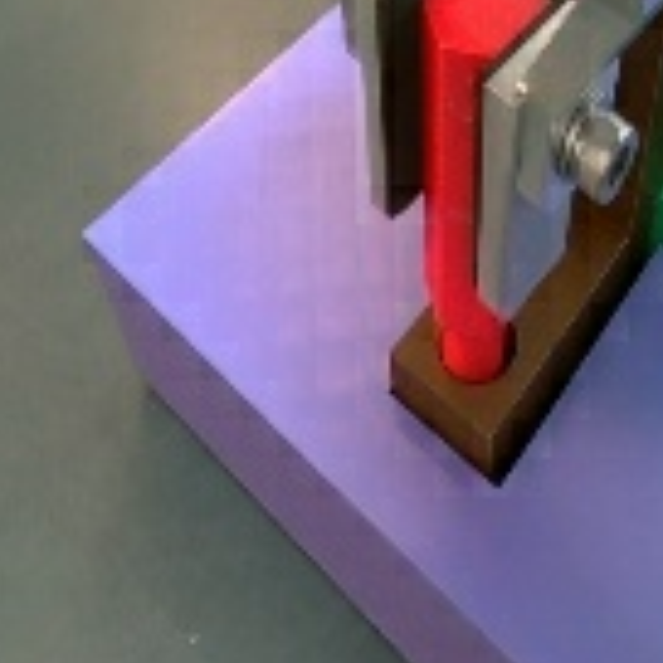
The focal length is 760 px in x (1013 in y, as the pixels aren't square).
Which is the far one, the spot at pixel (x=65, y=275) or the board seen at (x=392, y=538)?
spot at pixel (x=65, y=275)
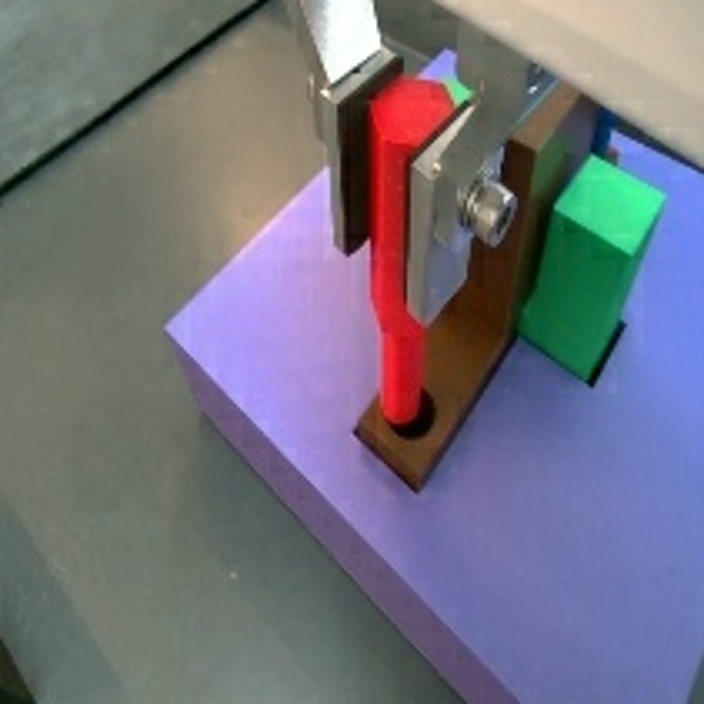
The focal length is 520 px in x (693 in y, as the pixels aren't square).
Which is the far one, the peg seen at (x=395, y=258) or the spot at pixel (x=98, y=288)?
spot at pixel (x=98, y=288)
